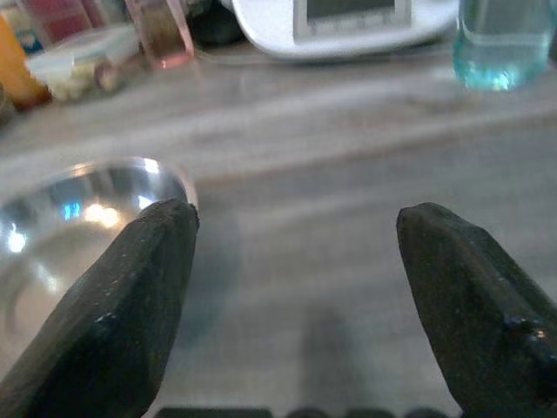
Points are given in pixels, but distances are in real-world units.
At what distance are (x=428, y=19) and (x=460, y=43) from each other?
59 mm

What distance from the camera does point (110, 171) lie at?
0.692 ft

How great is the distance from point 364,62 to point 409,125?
129mm

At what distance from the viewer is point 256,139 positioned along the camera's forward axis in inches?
10.02

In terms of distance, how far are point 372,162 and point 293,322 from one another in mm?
111

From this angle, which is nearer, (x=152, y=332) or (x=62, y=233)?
(x=152, y=332)

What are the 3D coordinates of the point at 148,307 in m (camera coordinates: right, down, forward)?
(-0.023, 0.019, 0.065)

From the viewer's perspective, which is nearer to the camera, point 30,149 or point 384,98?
point 384,98

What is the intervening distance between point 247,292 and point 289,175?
8.4 centimetres

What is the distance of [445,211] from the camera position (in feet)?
0.28

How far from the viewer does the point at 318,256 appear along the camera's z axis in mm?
155

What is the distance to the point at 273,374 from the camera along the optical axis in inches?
4.60

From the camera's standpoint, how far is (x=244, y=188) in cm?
20.7

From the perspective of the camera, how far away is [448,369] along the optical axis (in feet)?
0.24

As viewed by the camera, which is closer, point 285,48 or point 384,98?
point 384,98

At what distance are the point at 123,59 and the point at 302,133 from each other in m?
0.33

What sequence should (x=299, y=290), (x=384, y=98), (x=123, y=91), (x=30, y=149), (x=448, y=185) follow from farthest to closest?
(x=123, y=91), (x=30, y=149), (x=384, y=98), (x=448, y=185), (x=299, y=290)

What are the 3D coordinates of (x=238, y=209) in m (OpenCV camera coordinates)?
(-0.020, 0.003, 0.192)

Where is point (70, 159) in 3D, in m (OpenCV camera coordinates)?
(-0.171, -0.037, 0.293)

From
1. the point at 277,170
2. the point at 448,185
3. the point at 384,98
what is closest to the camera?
the point at 448,185

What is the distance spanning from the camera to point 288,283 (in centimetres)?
14.6

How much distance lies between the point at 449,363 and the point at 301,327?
0.208 ft

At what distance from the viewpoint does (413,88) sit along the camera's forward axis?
26.9cm
